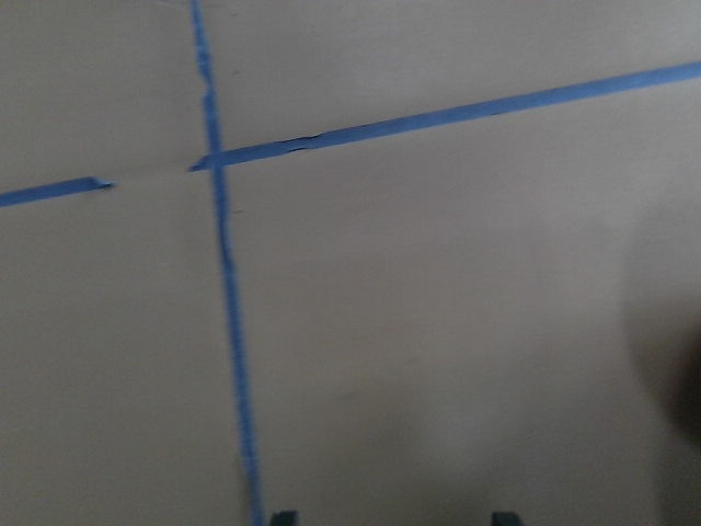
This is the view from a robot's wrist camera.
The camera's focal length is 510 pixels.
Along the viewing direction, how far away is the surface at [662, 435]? 31 centimeters
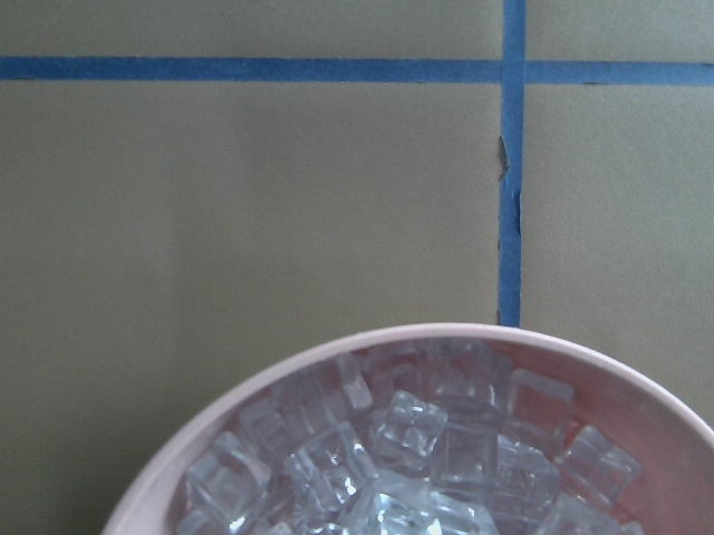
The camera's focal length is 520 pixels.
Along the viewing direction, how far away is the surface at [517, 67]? 23 centimeters
